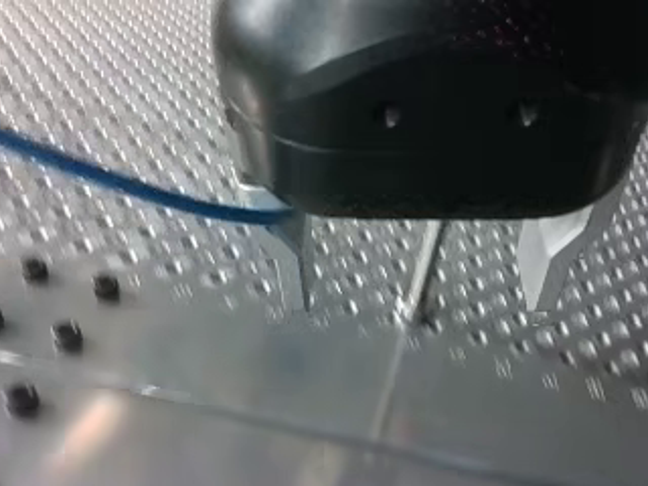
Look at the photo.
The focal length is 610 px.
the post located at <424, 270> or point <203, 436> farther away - The post located at <424, 270>
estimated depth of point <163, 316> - 25.3 cm
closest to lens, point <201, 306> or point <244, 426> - Point <244, 426>
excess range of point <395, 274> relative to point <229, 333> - 4.9 cm
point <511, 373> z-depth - 25.6 cm
